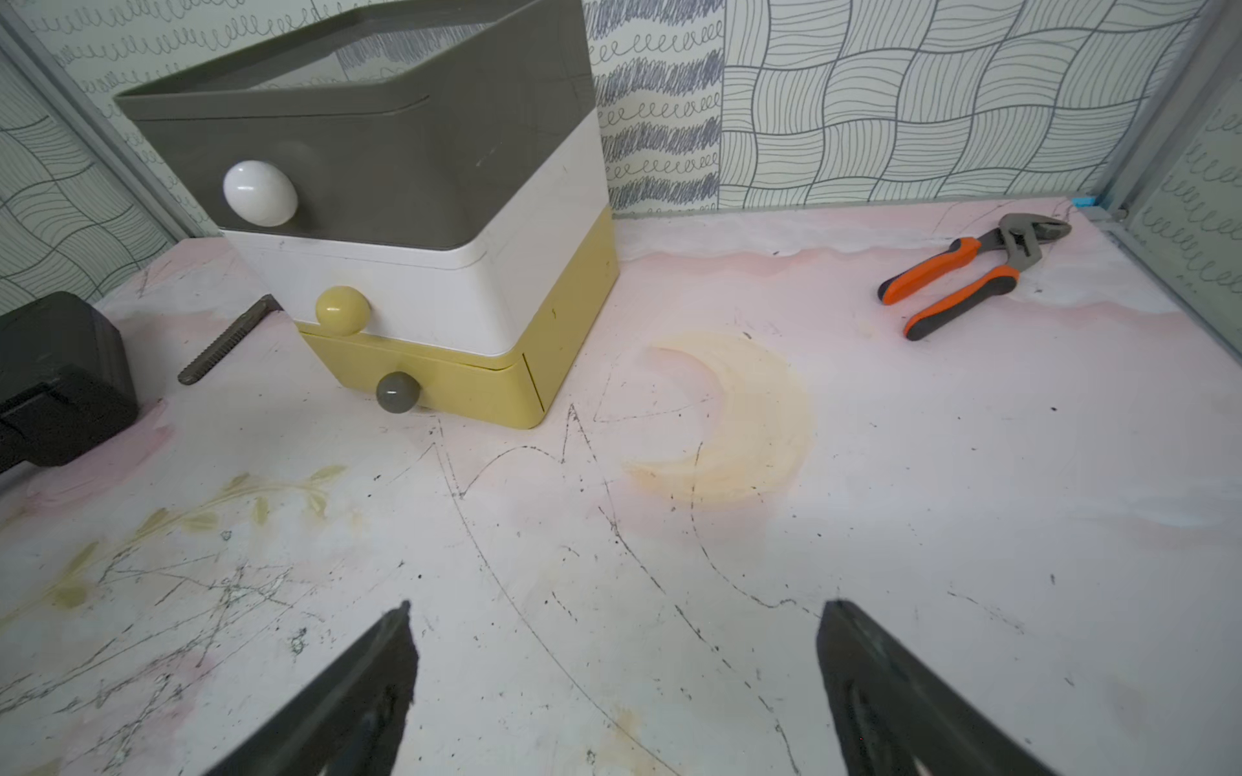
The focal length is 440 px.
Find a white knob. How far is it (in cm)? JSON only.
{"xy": [261, 195], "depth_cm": 20.9}
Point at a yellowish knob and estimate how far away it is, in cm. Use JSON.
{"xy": [343, 308], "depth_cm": 25.9}
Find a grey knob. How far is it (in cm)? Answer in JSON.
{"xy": [398, 389], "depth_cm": 30.7}
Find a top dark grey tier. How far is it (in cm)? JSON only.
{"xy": [407, 106], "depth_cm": 17.6}
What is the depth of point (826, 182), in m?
0.49
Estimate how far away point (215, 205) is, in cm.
25.8
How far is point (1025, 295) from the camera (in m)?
0.35
